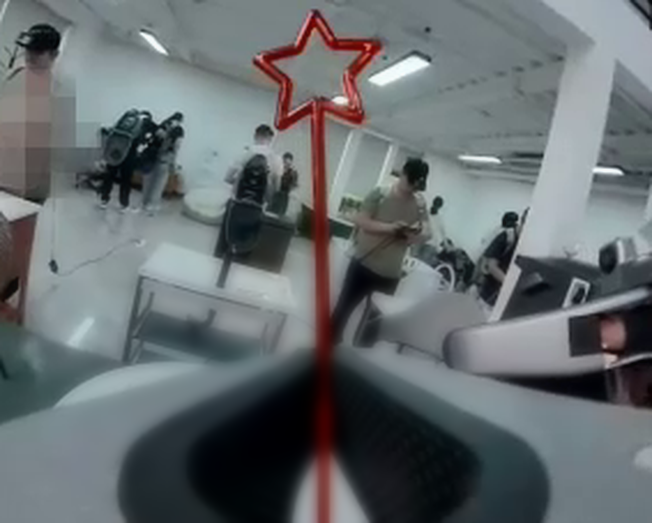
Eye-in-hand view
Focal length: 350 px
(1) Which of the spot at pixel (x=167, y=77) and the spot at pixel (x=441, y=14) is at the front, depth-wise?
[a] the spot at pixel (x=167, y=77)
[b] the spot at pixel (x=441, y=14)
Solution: [b]
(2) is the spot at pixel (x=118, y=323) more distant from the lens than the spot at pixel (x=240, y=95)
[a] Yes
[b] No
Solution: [b]
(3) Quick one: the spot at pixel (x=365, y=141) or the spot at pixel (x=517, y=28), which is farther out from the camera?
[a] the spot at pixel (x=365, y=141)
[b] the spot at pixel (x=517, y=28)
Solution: [a]
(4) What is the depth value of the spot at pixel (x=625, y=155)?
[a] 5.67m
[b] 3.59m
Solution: [b]
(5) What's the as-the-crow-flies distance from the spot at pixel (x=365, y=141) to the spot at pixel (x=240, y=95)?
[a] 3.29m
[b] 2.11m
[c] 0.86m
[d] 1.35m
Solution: [b]
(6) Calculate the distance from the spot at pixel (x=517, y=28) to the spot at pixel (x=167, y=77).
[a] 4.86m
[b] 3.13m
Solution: [a]
